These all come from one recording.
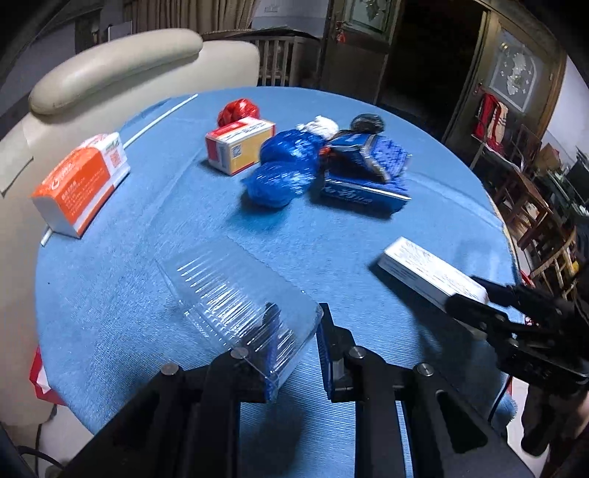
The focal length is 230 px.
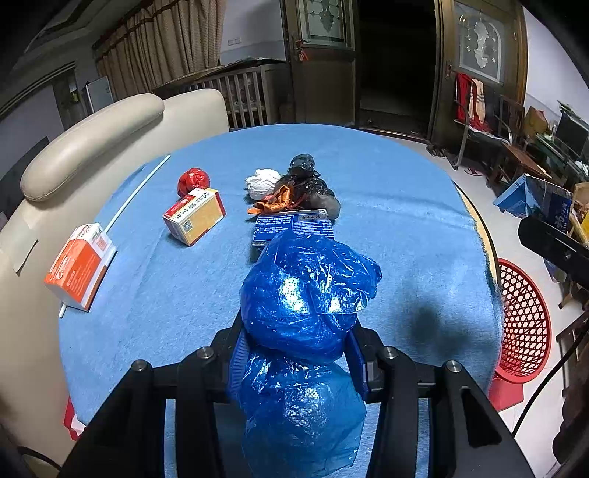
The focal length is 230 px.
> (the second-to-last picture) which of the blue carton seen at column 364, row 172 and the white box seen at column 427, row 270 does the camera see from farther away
The blue carton.
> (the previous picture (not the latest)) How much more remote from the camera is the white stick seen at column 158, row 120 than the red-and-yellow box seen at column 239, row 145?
Roughly 5.4 in.
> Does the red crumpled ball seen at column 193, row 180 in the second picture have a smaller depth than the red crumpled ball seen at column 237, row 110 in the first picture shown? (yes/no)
No.
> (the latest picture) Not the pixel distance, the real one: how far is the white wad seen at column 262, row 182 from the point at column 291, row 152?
Roughly 8.0 in.
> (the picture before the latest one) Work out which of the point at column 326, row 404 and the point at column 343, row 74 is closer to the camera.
The point at column 326, row 404.
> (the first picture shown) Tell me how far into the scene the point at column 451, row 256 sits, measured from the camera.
Roughly 8.5 in.
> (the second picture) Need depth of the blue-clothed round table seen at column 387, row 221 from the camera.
Roughly 12.1 in.
